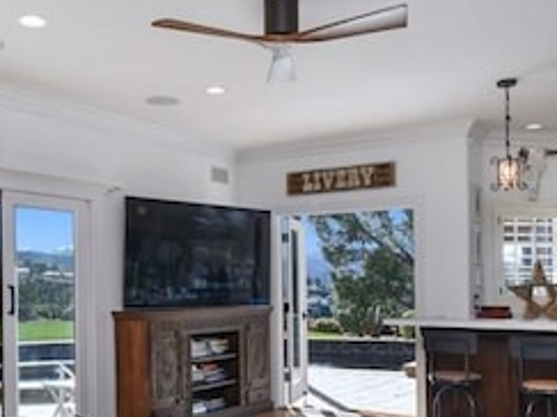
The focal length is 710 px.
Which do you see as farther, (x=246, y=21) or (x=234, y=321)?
(x=234, y=321)

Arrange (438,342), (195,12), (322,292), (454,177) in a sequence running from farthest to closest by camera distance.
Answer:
1. (322,292)
2. (454,177)
3. (438,342)
4. (195,12)

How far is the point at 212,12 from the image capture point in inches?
153

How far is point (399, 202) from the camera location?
6.78m

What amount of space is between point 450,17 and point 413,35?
1.00ft

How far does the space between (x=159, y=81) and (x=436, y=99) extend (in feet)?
7.06

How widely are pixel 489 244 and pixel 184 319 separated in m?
3.15

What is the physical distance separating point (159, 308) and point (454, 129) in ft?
9.97

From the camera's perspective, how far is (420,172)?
672 centimetres

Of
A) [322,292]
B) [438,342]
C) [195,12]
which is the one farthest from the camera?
[322,292]

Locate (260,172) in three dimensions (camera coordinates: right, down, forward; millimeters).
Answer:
(-201, -337, 7556)

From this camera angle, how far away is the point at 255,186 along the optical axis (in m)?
7.56

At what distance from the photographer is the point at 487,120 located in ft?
21.4

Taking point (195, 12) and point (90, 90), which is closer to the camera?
point (195, 12)

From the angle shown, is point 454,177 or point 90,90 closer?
point 90,90

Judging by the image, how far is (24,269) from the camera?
17.0 ft

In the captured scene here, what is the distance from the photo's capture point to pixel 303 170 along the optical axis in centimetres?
734

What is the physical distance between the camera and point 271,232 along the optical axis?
24.3 ft

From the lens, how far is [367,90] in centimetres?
544

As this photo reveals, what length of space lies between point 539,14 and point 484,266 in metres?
3.47

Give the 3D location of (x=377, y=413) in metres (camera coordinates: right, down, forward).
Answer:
(0.98, 2.05, 6.91)

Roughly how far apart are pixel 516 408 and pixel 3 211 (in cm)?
388

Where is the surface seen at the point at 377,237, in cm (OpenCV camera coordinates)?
(159, 51, 1178)
